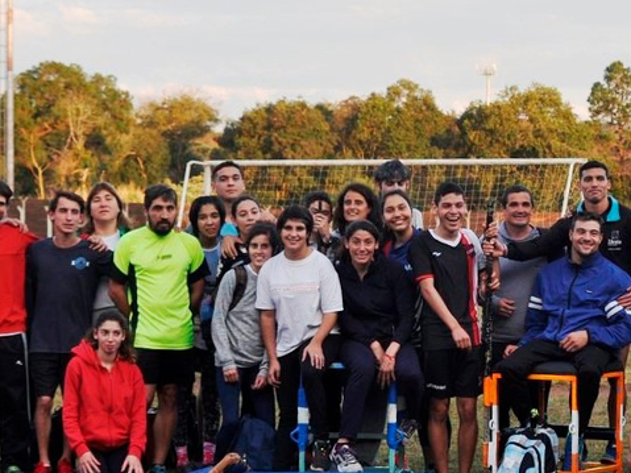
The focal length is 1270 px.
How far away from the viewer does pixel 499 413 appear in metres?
7.66

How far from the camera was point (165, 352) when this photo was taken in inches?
303

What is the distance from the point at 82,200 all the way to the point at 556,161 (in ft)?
27.9

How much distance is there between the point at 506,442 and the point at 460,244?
1173mm

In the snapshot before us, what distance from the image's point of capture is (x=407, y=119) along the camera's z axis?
134 ft

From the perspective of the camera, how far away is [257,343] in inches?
299

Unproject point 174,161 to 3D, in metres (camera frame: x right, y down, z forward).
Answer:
(-5.61, -3.00, 51.32)

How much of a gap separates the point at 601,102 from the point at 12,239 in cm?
3980

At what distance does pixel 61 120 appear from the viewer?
49.6 m

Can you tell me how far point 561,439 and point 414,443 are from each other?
4.28 ft

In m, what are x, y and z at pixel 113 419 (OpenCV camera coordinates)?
(-1.11, 1.01, 7.09)

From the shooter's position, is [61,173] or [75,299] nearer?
[75,299]

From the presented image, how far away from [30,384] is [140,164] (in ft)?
134

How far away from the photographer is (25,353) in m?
8.10

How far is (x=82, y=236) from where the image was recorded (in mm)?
8253

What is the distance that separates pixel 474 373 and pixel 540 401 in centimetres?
58

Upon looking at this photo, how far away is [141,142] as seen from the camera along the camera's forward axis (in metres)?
50.8

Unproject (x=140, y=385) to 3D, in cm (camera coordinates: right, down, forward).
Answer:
(-98, 84, 723)

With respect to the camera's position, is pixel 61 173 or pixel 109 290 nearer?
pixel 109 290

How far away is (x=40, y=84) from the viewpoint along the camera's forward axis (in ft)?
165
